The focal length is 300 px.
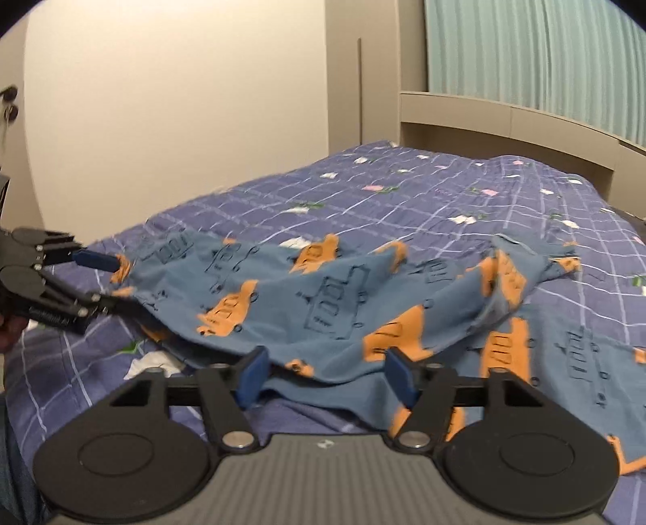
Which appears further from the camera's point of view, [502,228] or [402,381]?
[502,228]

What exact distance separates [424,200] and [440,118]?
52.08 inches

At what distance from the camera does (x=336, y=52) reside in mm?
1606

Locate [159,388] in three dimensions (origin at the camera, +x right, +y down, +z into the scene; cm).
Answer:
(-4.8, 3.1, 7.2)

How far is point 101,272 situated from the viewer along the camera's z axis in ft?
1.142

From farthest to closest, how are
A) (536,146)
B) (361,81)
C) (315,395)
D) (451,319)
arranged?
(361,81) → (536,146) → (451,319) → (315,395)

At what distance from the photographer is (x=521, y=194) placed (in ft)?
1.911

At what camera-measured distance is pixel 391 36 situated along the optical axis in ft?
4.443

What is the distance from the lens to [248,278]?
0.288 m

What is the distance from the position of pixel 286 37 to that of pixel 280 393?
196.4 cm

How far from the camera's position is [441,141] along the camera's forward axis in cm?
167.5

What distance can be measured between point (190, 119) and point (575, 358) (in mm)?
1559

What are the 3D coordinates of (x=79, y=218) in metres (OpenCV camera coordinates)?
(-1.044, -0.262, 0.917)

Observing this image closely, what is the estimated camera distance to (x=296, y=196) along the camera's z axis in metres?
0.575

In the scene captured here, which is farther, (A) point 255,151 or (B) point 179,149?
(A) point 255,151

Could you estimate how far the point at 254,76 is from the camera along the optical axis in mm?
1333

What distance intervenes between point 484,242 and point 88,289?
0.544 m

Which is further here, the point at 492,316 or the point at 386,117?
the point at 386,117

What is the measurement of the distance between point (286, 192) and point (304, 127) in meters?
1.420

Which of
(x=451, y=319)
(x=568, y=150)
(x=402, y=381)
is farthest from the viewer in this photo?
(x=568, y=150)

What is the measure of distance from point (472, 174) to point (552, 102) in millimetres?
1414

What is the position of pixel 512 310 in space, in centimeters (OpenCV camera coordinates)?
(16.6, 2.7, 23.0)

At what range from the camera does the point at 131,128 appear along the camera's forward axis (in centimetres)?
96.2
